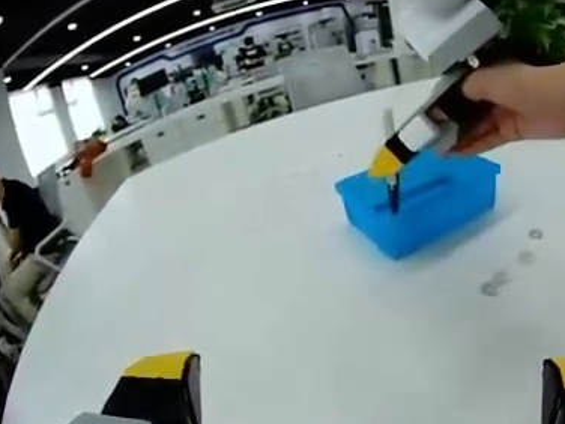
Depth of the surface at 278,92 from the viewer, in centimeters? Somewhere near 440.9 centimeters.
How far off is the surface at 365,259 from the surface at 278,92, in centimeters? They're about 445.5 centimeters apart.
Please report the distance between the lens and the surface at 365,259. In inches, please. Estimated at 12.8 inches.
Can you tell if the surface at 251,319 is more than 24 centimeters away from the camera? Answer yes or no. yes
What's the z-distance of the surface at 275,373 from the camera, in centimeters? 24.2 centimeters or so.
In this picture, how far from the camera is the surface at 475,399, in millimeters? I'd estimate 157 millimeters.
